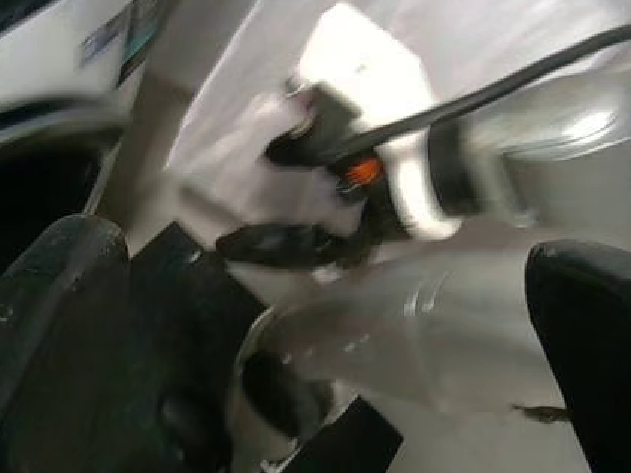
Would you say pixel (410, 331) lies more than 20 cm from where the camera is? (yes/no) Yes.
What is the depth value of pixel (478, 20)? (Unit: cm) The camera is 41.6 cm from pixel (478, 20).
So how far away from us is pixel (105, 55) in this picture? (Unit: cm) It's 36.0 cm away.
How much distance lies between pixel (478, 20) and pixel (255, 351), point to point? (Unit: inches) Roughly 14.7 in.
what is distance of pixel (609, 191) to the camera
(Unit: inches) 9.0 in from the camera.
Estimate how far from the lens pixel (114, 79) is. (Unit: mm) It's about 384 mm away.
